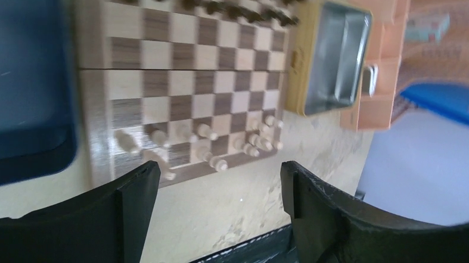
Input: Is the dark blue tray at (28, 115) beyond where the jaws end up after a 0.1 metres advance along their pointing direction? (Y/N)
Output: N
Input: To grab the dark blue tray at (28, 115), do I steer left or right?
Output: left
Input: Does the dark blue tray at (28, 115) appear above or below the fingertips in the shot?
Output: above
